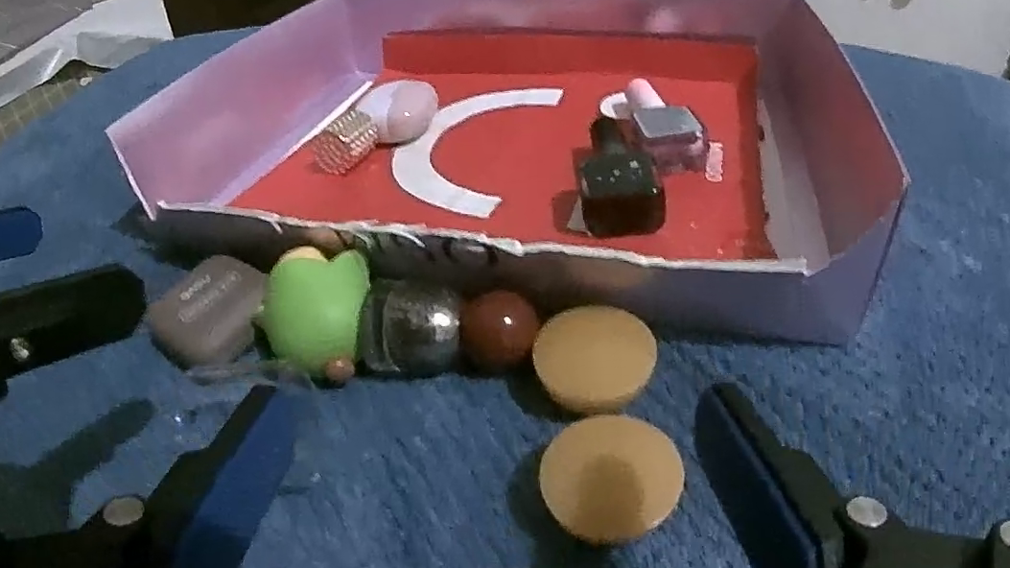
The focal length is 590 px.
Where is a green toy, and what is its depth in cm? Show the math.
Pixel: (312, 305)
Opposite edges: (301, 369), (322, 256)
Size in pixels = sqrt((322 - 301)^2 + (369 - 256)^2) = 115 px
Real size: about 3.9 cm
Depth = focal length * real size / size in pixels = 590 * 3.9 / 115 = 20.0 cm
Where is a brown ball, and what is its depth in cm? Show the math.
Pixel: (499, 322)
Opposite edges: (500, 291), (500, 371)
Size in pixels = 371 - 291 = 80 px
Real size: about 2.6 cm
Depth = focal length * real size / size in pixels = 590 * 2.6 / 80 = 19.2 cm
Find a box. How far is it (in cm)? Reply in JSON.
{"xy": [205, 141], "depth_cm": 29.3}
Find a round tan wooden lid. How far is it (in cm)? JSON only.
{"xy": [611, 474], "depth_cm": 14.0}
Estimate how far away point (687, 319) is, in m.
0.19
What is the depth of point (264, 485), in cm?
9.2
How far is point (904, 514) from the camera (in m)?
0.12
